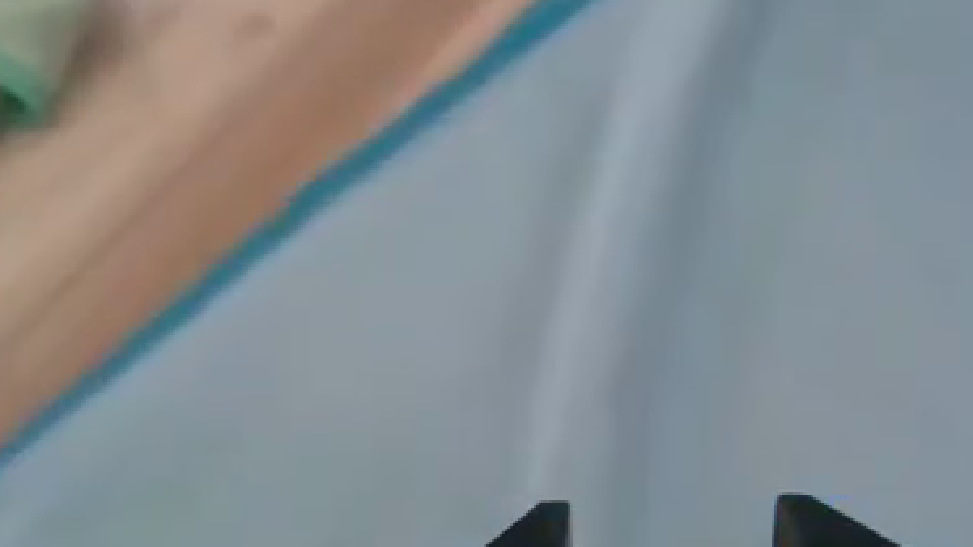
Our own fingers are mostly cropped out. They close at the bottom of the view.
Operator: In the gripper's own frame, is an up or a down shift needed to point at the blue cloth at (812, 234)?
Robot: up
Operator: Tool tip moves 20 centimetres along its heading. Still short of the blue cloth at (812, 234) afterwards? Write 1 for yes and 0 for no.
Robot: 0
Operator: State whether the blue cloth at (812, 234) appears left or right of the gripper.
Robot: right
